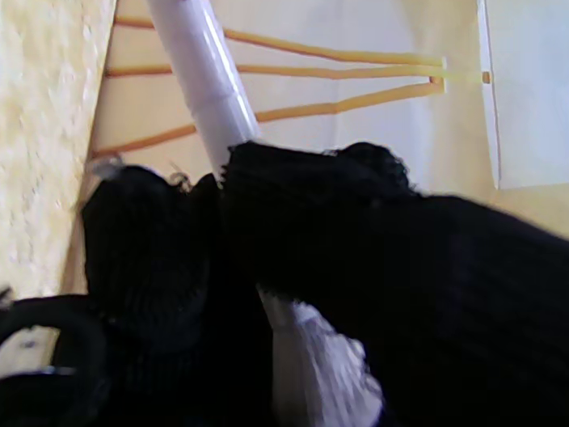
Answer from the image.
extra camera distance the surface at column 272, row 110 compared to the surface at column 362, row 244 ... 39.1 centimetres
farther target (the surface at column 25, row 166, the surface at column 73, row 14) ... the surface at column 73, row 14
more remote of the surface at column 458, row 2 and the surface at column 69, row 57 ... the surface at column 458, row 2
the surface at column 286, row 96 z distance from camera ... 45.9 centimetres
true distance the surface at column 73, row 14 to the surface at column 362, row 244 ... 44.2 centimetres
